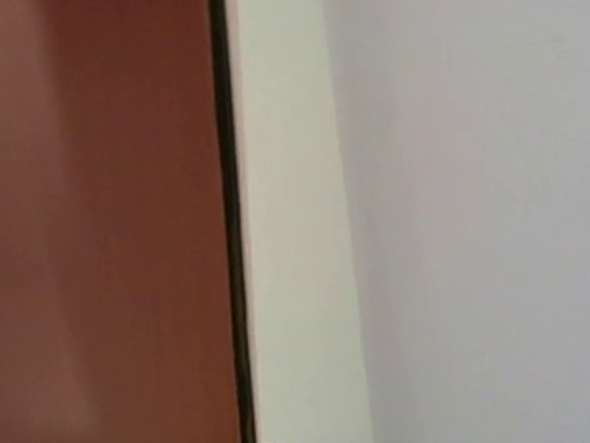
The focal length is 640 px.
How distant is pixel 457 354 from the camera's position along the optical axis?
0.569 m

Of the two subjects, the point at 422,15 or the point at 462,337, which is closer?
the point at 422,15

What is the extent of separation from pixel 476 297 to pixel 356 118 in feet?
0.590

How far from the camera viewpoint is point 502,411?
1.888ft

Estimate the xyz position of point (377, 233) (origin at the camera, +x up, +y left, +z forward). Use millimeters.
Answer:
(-11, -69, 548)

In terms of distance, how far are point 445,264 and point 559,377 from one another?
134 mm

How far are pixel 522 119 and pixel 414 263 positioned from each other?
5.68 inches

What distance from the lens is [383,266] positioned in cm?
55.8

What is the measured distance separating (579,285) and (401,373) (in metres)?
0.173

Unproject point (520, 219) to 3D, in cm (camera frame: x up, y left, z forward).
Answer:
(0.2, -17.4, 50.8)

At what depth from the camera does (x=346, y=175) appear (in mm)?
537

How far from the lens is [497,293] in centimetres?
53.6

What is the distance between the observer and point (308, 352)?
0.438 metres

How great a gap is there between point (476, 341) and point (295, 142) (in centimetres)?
26.2

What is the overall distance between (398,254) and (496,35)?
19.0 cm

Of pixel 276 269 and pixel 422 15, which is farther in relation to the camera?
pixel 422 15

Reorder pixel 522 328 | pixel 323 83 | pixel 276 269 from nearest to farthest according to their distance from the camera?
pixel 276 269 < pixel 323 83 < pixel 522 328

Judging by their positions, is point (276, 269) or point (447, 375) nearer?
point (276, 269)

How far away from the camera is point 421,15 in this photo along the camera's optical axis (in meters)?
0.473

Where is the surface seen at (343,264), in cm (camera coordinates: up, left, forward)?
(-3.5, -3.8, 51.6)

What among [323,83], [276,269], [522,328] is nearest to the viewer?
[276,269]

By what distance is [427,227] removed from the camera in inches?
20.97

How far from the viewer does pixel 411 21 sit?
1.567ft
